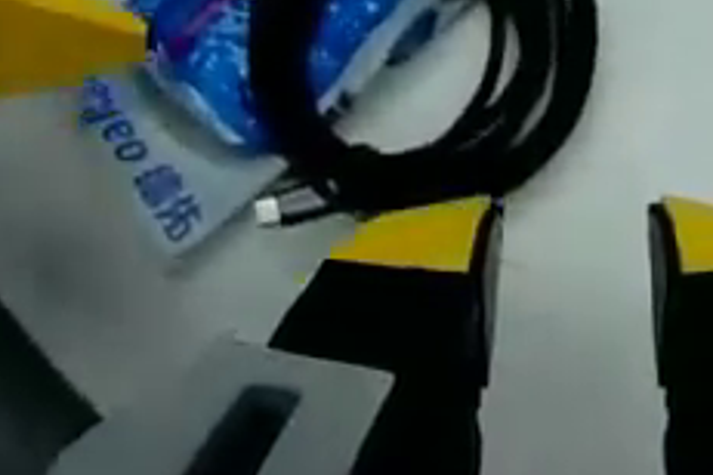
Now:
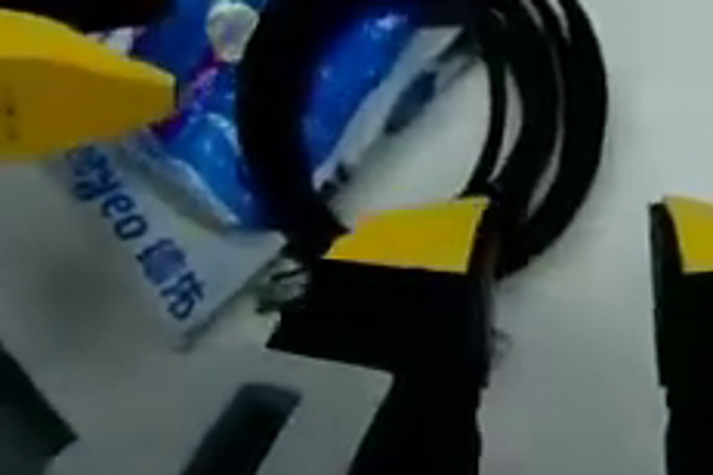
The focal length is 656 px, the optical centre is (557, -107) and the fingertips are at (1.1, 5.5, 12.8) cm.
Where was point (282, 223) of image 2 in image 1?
[285, 148]
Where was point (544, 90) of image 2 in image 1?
[540, 31]
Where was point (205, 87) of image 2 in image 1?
[215, 18]
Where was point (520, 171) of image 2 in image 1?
[516, 97]
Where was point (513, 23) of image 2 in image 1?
out of view
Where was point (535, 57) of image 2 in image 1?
[534, 2]
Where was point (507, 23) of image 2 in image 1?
out of view
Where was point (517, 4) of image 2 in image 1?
out of view
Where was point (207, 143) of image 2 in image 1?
[214, 68]
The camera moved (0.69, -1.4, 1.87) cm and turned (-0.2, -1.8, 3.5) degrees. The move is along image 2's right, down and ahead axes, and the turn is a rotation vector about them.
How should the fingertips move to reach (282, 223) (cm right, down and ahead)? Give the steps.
Match in image 1: (285, 148)
Lens distortion: too large to triangulate
Depth: about 15.1 cm
Right of the camera: about -7.5 cm
Down from the camera: about 9.0 cm
From the fingertips = (right, down, depth) - fingertips = (-7.5, 9.0, 15.1) - (1.1, 5.5, 12.8) = (-8.6, 3.5, 2.3) cm
Is that point where the fingertips would close? no
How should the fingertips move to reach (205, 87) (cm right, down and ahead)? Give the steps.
Match in image 1: (215, 18)
Lens distortion: too large to triangulate
Depth: about 17.9 cm
Right of the camera: about -11.1 cm
Down from the camera: about 6.1 cm
From the fingertips = (right, down, depth) - fingertips = (-11.1, 6.1, 17.9) - (1.1, 5.5, 12.8) = (-12.2, 0.6, 5.1) cm
Is that point where the fingertips would close? no
